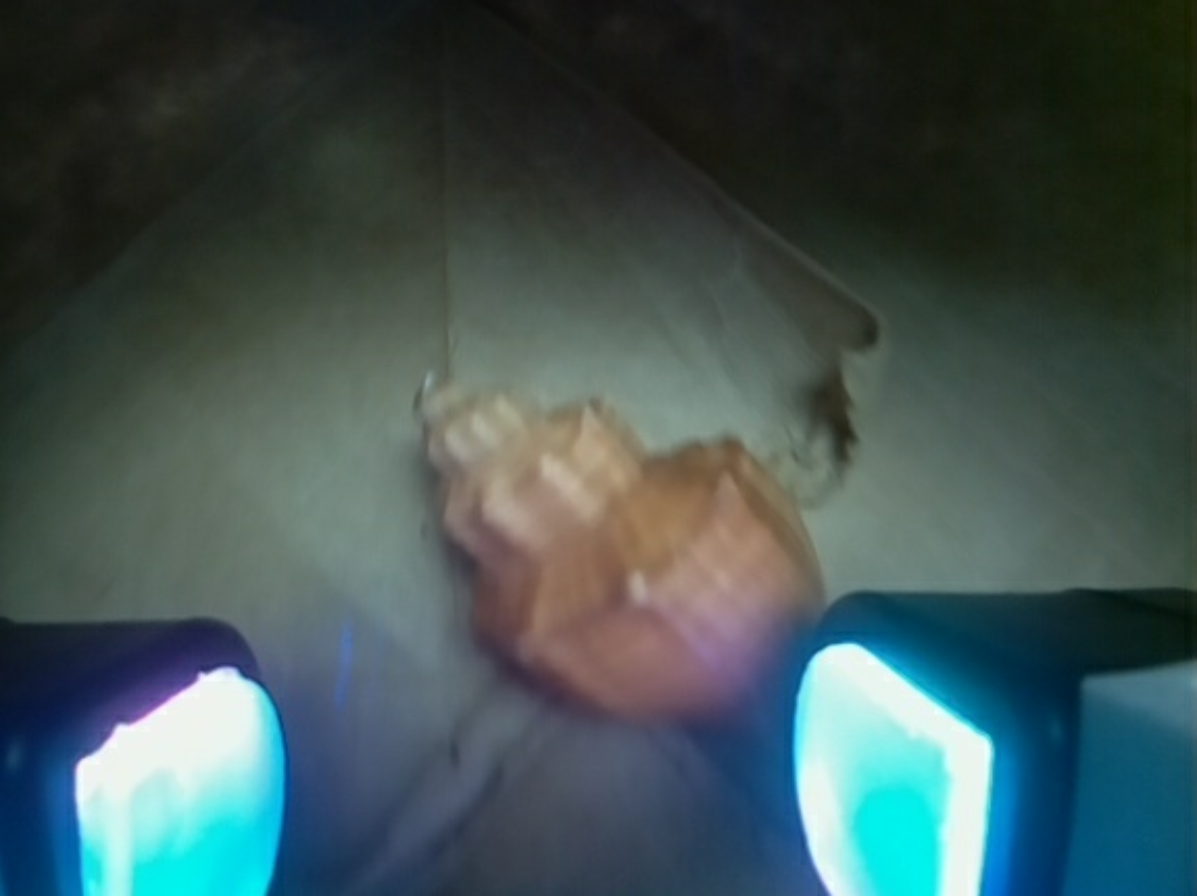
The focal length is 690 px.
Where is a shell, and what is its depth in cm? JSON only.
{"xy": [647, 582], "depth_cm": 6.2}
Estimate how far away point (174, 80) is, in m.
0.09
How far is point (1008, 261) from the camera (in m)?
0.09
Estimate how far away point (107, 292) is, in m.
0.10
